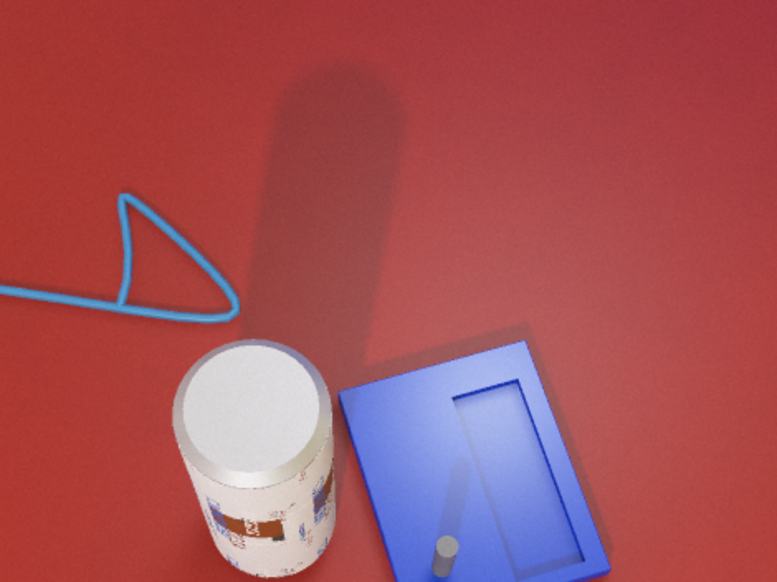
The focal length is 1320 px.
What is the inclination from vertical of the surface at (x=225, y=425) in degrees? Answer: About 90°
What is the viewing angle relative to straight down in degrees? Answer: About 26°
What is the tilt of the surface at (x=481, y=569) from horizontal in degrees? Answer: About 0°
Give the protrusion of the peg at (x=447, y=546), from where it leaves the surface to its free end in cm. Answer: About 3.3 centimeters
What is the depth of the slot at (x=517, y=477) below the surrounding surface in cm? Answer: About 0.5 centimeters
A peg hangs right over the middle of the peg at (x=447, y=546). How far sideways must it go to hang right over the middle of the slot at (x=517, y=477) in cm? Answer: About 5.1 centimeters
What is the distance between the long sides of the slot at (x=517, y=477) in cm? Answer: About 3.0 centimeters
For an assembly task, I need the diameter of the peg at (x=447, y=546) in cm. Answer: About 0.9 centimeters
